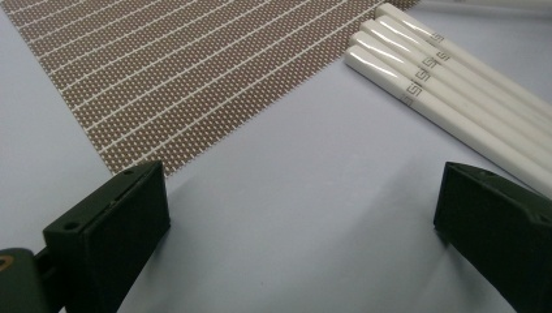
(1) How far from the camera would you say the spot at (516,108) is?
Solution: 10.9 cm.
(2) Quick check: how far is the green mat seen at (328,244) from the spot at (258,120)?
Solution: The camera can't see the green mat from here.
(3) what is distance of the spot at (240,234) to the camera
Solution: 9.4 cm.
